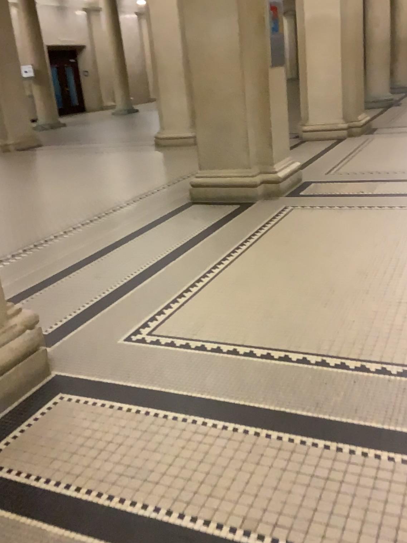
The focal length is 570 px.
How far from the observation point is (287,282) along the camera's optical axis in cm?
327

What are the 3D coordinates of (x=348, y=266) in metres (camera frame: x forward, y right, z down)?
(3.39, 0.87, -0.03)

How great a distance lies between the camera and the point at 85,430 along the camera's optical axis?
2.09 meters

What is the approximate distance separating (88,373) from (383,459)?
50.9 inches

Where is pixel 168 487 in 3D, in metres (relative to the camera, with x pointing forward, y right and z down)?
(1.76, -0.11, 0.65)

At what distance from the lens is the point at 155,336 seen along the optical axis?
2791 millimetres

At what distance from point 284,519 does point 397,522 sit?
0.98 ft

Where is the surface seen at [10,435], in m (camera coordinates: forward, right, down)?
(2.11, -0.71, 0.60)

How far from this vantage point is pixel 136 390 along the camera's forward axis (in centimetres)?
233

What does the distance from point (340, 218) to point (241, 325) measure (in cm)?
193

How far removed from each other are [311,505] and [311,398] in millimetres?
558

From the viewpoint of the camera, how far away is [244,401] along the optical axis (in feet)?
7.14

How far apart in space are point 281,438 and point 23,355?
44.4 inches

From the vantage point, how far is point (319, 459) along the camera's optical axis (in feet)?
5.90

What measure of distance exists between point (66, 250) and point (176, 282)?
1247 mm

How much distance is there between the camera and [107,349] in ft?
8.88

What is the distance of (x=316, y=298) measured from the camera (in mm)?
3004

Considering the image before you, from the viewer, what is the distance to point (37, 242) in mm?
4578
